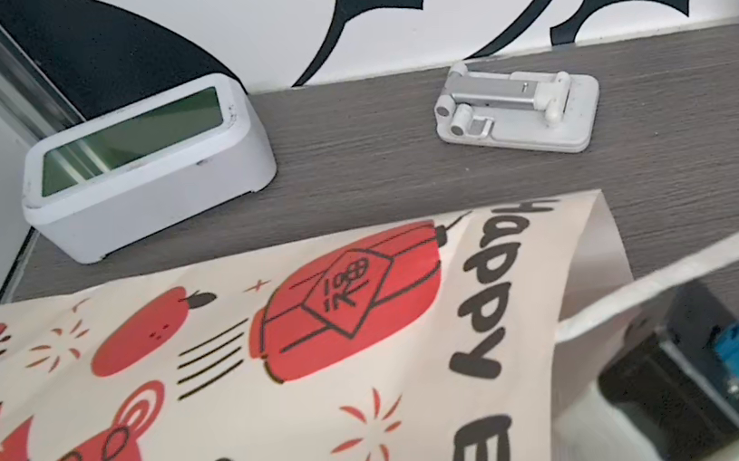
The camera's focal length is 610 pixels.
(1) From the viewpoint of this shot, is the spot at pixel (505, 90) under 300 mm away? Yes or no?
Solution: no
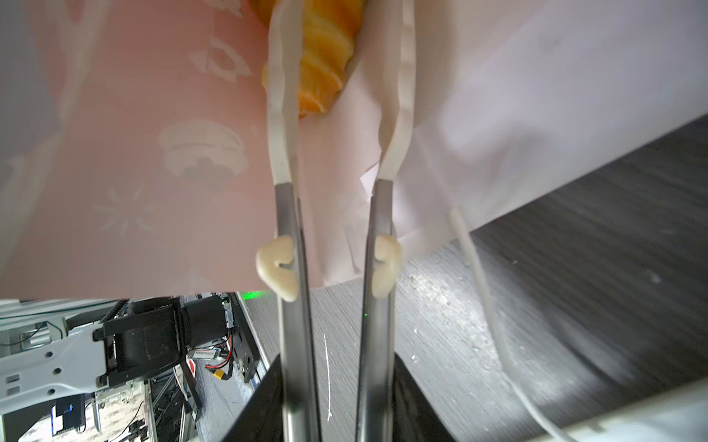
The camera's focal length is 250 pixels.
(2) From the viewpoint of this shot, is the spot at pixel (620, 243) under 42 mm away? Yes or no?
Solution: no
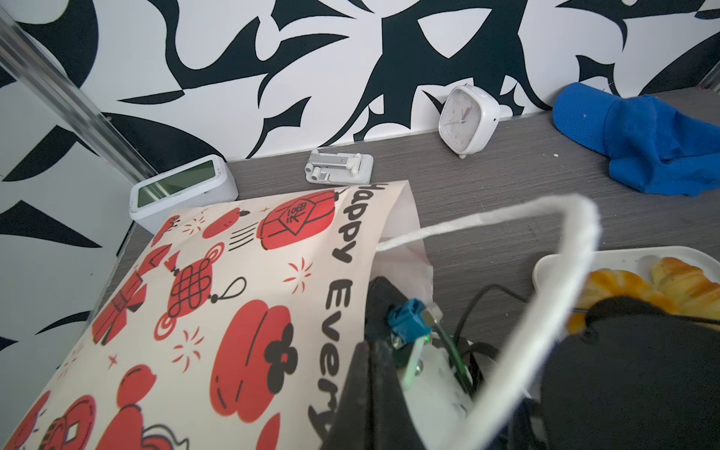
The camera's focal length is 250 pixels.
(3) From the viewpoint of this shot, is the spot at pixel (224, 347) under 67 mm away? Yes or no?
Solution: no
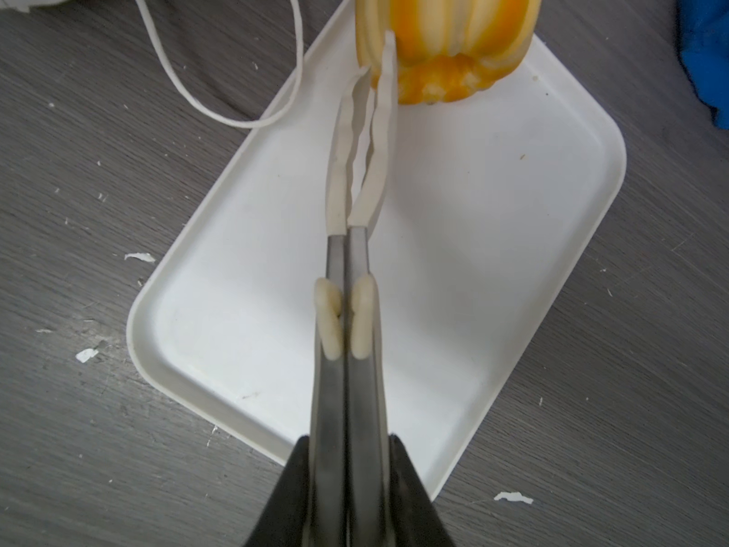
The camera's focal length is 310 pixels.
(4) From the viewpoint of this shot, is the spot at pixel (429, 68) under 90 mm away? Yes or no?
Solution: no
